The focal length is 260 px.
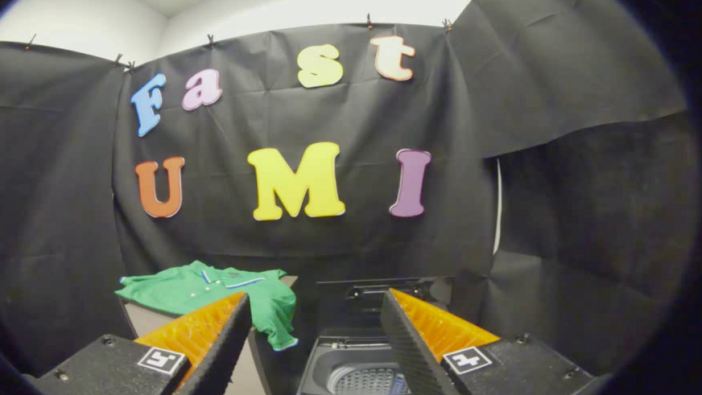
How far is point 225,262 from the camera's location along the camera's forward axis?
983 mm

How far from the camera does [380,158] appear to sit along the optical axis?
3.106ft

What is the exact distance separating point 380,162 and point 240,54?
33.20 inches

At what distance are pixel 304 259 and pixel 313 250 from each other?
0.190 feet

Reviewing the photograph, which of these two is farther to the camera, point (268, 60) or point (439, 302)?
point (268, 60)

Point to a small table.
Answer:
[261, 391]

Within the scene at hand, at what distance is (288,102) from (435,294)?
2.960ft

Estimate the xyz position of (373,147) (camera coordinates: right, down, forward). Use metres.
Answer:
(0.087, -0.211, 0.947)

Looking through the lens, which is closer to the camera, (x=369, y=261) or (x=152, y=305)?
(x=152, y=305)

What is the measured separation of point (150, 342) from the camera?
0.214 ft

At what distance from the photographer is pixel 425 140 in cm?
94.8

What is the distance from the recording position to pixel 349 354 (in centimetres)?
56.9

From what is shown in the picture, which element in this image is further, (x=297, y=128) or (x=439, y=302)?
(x=297, y=128)

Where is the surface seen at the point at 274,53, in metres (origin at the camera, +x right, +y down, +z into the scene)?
(-0.311, -0.713, 0.914)

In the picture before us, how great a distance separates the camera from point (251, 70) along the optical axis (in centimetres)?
92.2

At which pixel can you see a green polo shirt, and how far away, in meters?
[218, 291], 0.496 meters

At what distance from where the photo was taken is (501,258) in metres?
0.84

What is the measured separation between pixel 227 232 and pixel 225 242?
0.185 ft

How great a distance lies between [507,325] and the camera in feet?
2.29
